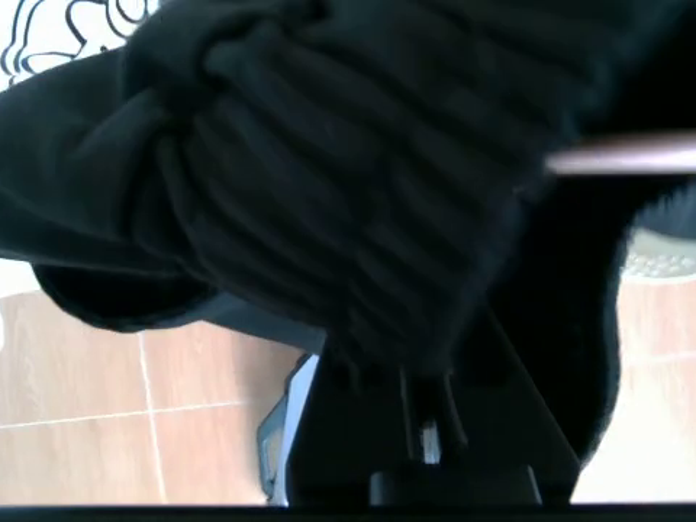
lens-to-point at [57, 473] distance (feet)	4.2
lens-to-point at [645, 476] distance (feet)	4.0
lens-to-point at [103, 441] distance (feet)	4.2
